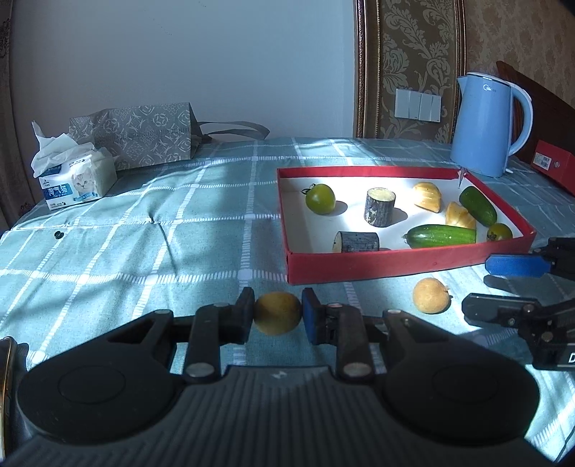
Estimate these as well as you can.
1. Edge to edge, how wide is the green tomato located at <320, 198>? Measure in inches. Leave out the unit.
1.3
